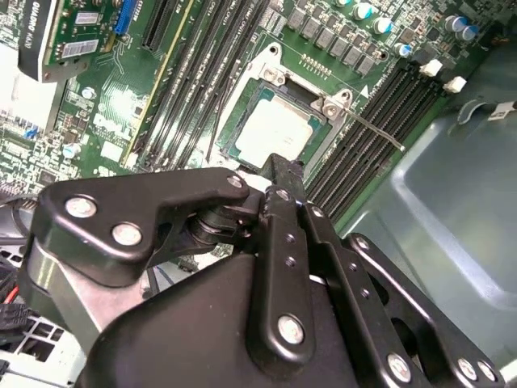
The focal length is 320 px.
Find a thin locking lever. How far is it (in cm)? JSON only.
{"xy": [385, 135], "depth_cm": 22.0}
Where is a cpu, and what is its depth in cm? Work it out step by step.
Location: (274, 132)
Edge pixels: (256, 166), (292, 106)
Span in the image = sqrt((292 - 256)**2 + (166 - 106)**2) = 70 px
Real span ~ 4.8 cm
Distance = focal length * real span / span in the image = 320 * 4.8 / 70 = 21.9 cm
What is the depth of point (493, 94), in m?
0.187
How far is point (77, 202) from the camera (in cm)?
6.9
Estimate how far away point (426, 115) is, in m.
0.218
